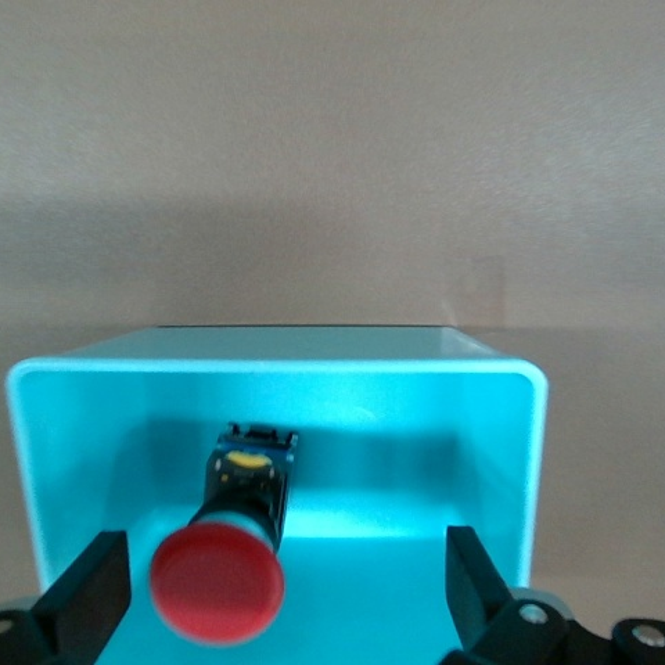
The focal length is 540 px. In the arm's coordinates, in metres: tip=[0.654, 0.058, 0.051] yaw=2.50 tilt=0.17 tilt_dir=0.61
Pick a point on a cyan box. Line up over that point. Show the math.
Cyan box: at (280, 363)
Going straight down, the gripper lands at: (290, 541)
Error right in the picture: about -0.001 m
Error up in the picture: about 0.057 m
Picture right, in the arm's axes = (cos(yaw), sin(yaw)) = (cos(2.50), sin(2.50)) = (-0.801, 0.598)
Picture up, in the arm's axes = (-sin(yaw), cos(yaw)) = (-0.598, -0.801)
Move = error right * picture right + error up * picture up = -0.001 * (-0.801, 0.598) + 0.057 * (-0.598, -0.801) = (-0.033, -0.046) m
Target = tip + move = (0.654, 0.058) + (-0.033, -0.046) = (0.621, 0.012) m
Distance to move = sqrt((-0.033)^2 + (-0.046)^2) = 0.057 m
Already lined up (within 0.02 m)? 0.057 >= 0.02, so no
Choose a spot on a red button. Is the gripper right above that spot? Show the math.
Red button: at (219, 583)
Going straight down, the gripper lands at: (290, 541)
Error right in the picture: about -0.019 m
Error up in the picture: about -0.004 m
Picture right, in the arm's axes = (cos(yaw), sin(yaw)) = (cos(2.50), sin(2.50)) = (-0.801, 0.598)
Picture up, in the arm's axes = (-sin(yaw), cos(yaw)) = (-0.598, -0.801)
Move = error right * picture right + error up * picture up = -0.019 * (-0.801, 0.598) + (-0.004) * (-0.598, -0.801) = (0.018, -0.008) m
Target = tip + move = (0.654, 0.058) + (0.018, -0.008) = (0.672, 0.050) m
Distance to move = sqrt(0.018^2 + (-0.008)^2) = 0.01970 m
Lined up (within 0.02 m)? 0.01970 < 0.02, so yes
